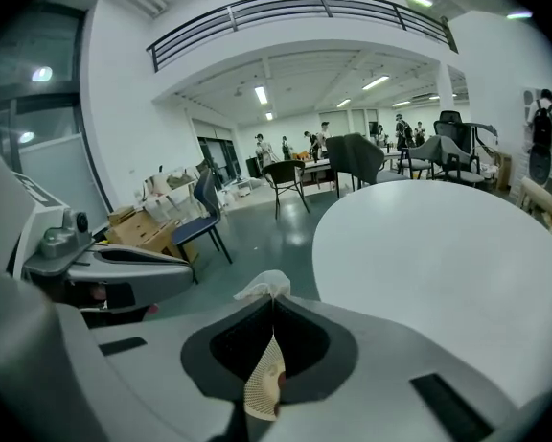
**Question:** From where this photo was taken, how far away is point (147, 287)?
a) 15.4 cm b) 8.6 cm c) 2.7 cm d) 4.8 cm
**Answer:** b) 8.6 cm

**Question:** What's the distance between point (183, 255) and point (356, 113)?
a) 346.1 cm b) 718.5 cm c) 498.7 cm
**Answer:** b) 718.5 cm

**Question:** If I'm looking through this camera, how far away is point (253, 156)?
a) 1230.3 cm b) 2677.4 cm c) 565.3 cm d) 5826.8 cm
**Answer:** c) 565.3 cm

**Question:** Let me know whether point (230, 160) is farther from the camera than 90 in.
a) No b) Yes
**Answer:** b) Yes

